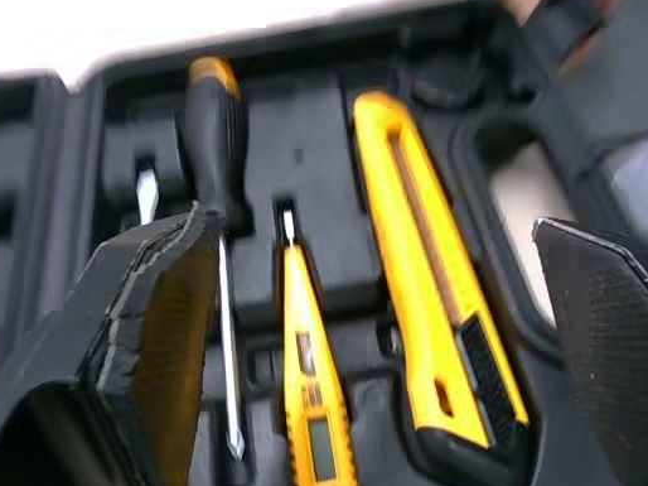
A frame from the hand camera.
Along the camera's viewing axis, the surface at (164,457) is 2.7 inches out.
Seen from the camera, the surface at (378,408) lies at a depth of 5.9 inches.
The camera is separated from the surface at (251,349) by 6.5 inches.
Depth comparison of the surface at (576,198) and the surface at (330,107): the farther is the surface at (330,107).
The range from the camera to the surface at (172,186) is 7.4 inches.
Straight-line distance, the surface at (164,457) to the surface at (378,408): 3.7 inches.
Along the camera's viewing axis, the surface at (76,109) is 8.3 inches out.
